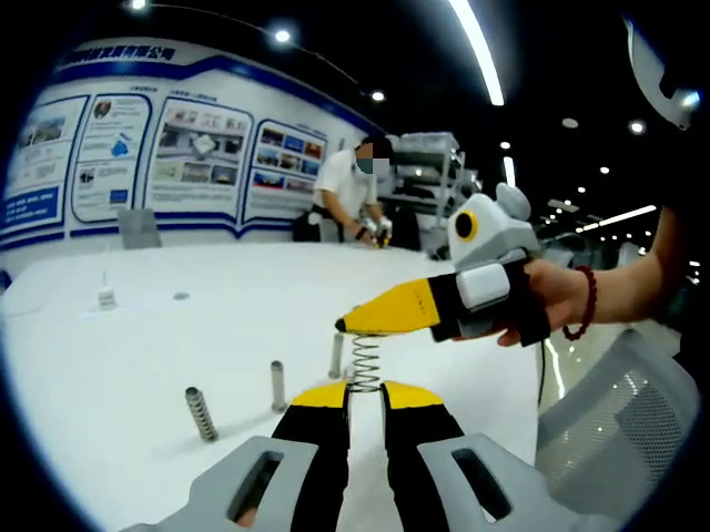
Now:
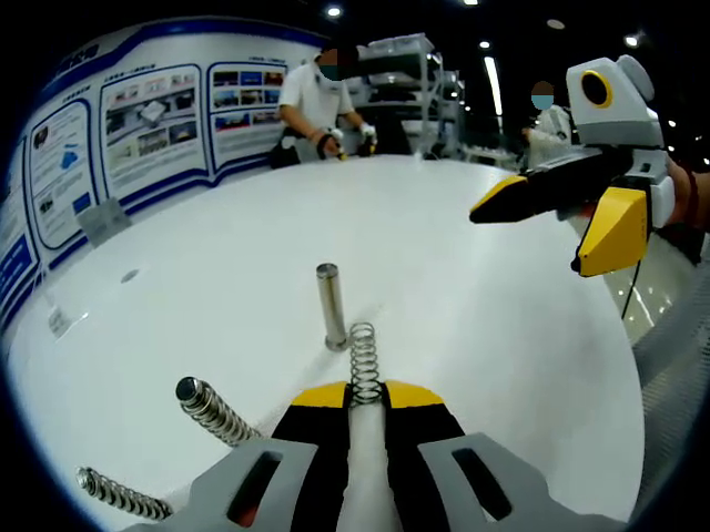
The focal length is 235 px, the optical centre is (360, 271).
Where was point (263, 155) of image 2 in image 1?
[288, 221]
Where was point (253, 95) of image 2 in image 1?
[292, 161]
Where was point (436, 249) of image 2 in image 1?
[406, 338]
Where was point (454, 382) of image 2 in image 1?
hidden
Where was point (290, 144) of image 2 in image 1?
[315, 221]
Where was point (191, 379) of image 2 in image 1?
[280, 361]
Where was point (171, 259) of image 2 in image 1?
[219, 298]
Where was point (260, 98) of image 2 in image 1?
[297, 165]
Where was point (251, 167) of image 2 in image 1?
[274, 229]
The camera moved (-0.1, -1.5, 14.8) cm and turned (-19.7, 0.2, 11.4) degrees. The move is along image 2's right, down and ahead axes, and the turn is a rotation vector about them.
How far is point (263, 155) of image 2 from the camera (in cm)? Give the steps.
Same point in image 1: (288, 221)
Lens distortion: too large to triangulate
Estimated depth: about 210.0 cm
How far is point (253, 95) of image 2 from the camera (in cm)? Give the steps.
Same point in image 1: (292, 161)
Lens distortion: too large to triangulate
Estimated depth: about 166.9 cm
